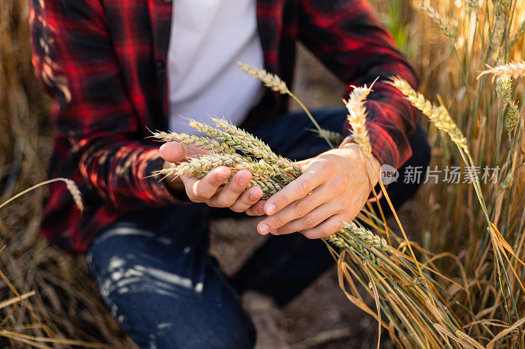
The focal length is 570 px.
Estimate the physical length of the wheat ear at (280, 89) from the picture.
approx. 17.0 cm

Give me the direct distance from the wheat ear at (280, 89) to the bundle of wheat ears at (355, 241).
approx. 22.9 cm

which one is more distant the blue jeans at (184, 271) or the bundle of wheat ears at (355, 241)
the blue jeans

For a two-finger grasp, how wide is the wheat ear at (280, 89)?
approx. 1.6 cm

